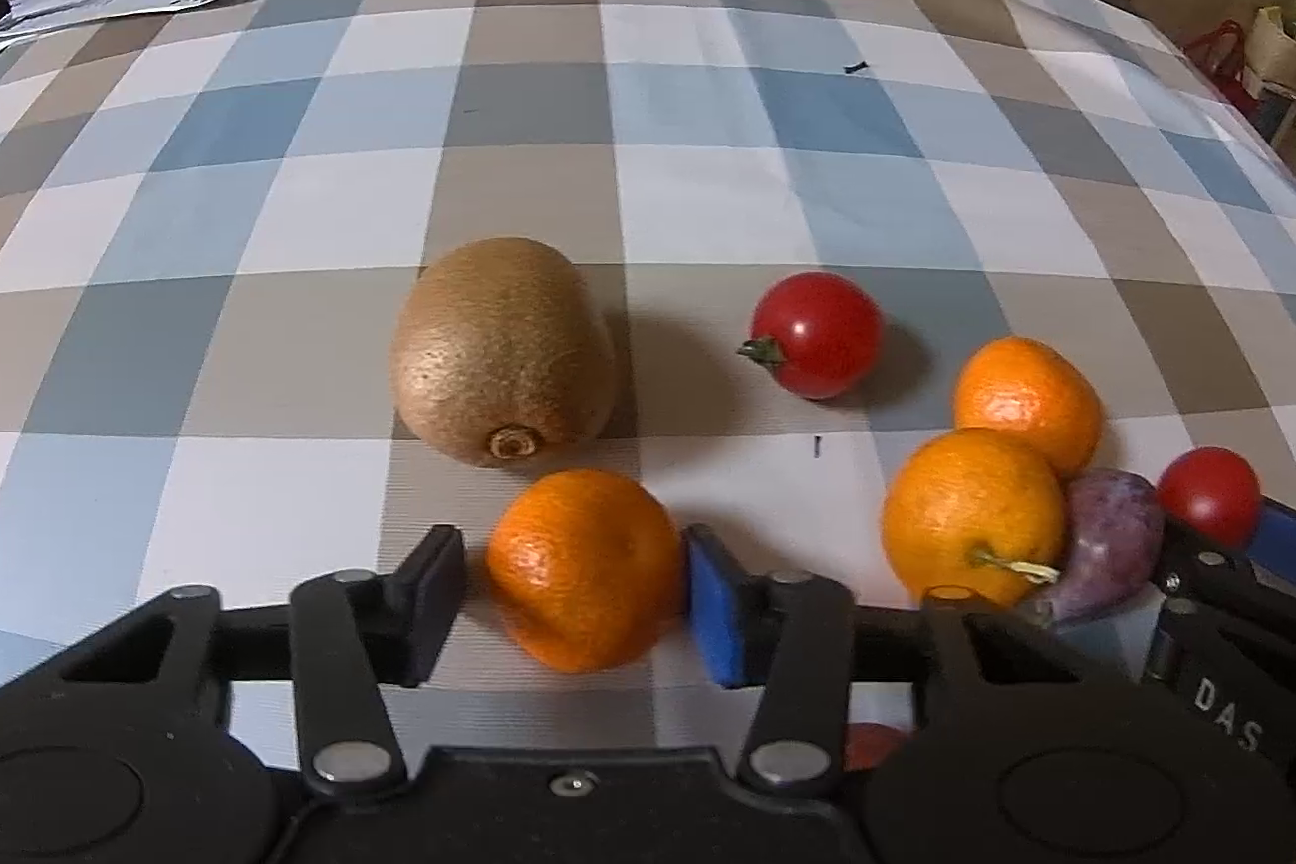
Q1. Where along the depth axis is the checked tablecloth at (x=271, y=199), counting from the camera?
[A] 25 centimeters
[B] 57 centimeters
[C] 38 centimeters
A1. [A] 25 centimeters

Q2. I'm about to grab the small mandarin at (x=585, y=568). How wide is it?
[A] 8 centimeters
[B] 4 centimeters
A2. [B] 4 centimeters

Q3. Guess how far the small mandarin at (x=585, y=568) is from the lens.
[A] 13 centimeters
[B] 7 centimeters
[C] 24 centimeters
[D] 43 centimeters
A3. [A] 13 centimeters

